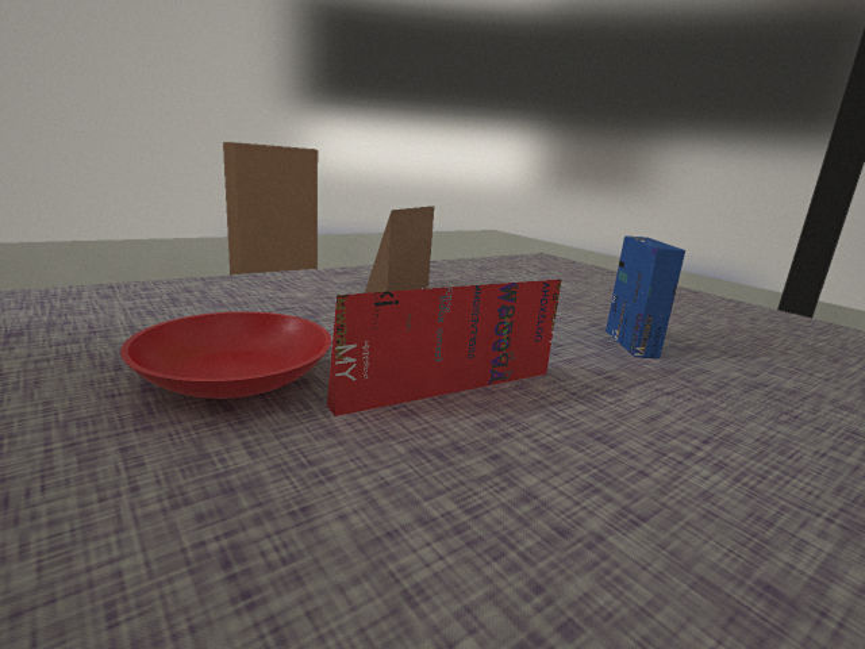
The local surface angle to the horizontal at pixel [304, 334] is 52 deg.
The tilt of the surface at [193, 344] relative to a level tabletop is 39 deg.
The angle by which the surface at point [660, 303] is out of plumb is 0 deg.
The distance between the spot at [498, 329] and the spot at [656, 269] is 12.8 cm.
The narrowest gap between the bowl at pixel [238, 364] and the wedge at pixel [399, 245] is 12.6 cm.
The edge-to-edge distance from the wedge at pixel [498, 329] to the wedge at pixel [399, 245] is 15.5 cm.
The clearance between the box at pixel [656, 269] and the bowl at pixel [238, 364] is 20.7 cm.
